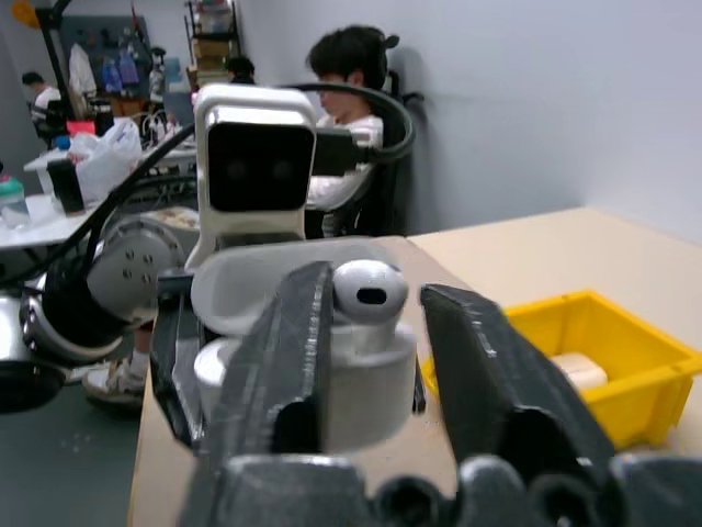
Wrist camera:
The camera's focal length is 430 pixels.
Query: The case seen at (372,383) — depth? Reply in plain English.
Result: The distance from the camera to the case seen at (372,383) is 0.110 meters.
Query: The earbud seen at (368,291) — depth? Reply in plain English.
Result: The distance from the camera to the earbud seen at (368,291) is 0.097 meters.
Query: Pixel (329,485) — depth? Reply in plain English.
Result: The distance from the camera to pixel (329,485) is 0.046 meters.
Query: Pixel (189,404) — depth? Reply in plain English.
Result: The distance from the camera to pixel (189,404) is 0.110 meters.
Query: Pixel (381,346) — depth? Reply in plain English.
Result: The distance from the camera to pixel (381,346) is 0.110 meters.
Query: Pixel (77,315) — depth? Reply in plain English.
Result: The distance from the camera to pixel (77,315) is 0.262 meters.
